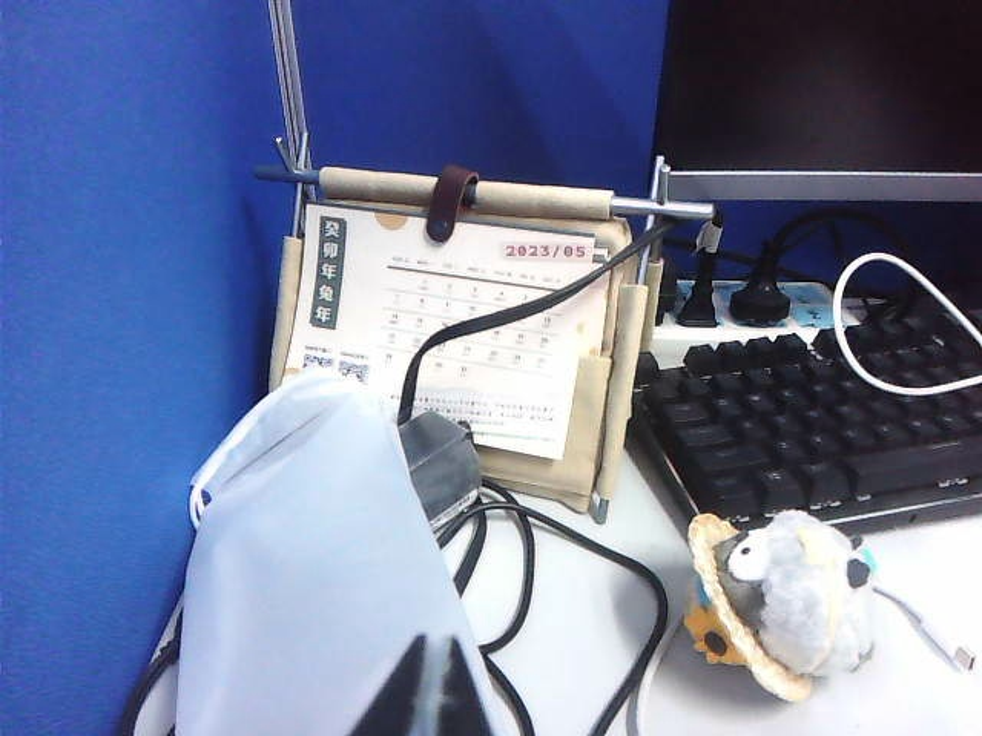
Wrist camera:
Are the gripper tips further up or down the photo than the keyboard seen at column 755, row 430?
Down.
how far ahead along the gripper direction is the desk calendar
Approximately 0.280 meters.
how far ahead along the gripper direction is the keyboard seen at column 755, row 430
Approximately 0.240 meters.
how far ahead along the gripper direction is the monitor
Approximately 0.331 meters.
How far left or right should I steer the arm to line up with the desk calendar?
0.060 meters left.
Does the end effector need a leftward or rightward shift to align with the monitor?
Right.
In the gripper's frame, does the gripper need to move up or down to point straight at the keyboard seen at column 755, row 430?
Down.
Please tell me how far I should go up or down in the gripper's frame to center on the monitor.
0.025 meters up.
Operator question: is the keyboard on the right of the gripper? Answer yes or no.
Yes.
